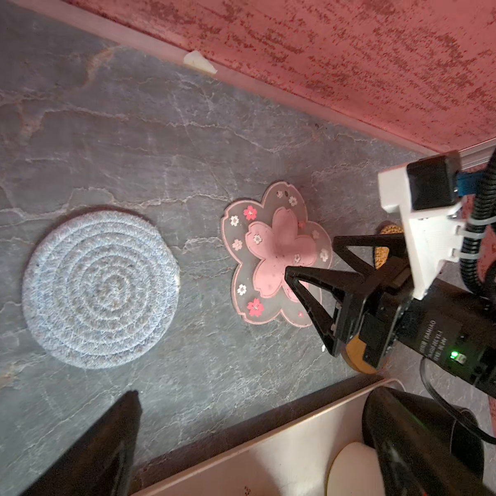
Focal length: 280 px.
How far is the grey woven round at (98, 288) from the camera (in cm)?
19.5
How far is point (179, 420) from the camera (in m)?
0.229
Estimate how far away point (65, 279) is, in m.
0.194
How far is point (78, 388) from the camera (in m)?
0.195
